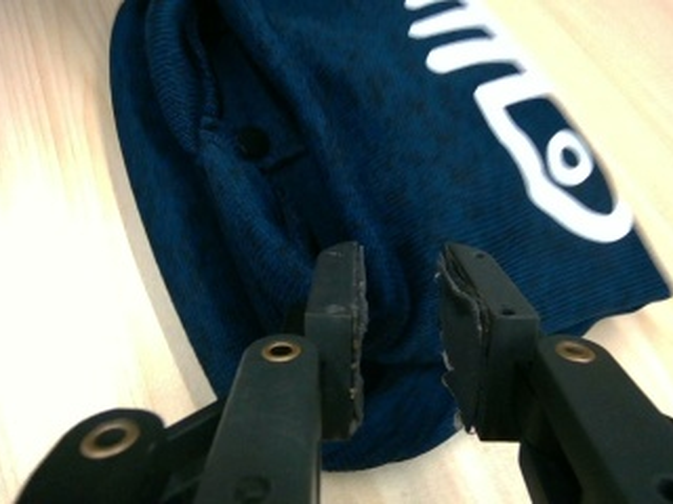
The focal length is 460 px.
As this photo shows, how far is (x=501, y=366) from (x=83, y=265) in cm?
14.9

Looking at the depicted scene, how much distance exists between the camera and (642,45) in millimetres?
269

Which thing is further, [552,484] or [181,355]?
[181,355]

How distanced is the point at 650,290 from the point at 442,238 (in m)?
0.092

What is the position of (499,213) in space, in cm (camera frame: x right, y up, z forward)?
(5.5, 1.3, 15.1)

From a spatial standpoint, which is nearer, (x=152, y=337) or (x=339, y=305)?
(x=339, y=305)

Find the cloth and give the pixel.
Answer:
(337, 135)

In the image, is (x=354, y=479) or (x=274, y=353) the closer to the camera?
(x=274, y=353)

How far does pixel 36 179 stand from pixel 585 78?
271 mm

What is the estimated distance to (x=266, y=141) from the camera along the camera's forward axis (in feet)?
0.546

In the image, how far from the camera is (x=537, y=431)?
0.066 meters

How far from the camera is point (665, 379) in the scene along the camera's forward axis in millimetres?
181

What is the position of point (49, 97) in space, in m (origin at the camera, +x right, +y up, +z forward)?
(-0.116, 0.063, 0.191)

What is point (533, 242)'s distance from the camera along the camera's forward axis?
0.154m

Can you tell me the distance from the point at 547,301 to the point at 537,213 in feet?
0.107

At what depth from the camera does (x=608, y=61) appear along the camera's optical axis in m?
0.257

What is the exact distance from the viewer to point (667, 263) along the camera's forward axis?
0.205 meters

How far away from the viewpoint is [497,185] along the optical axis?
0.512ft
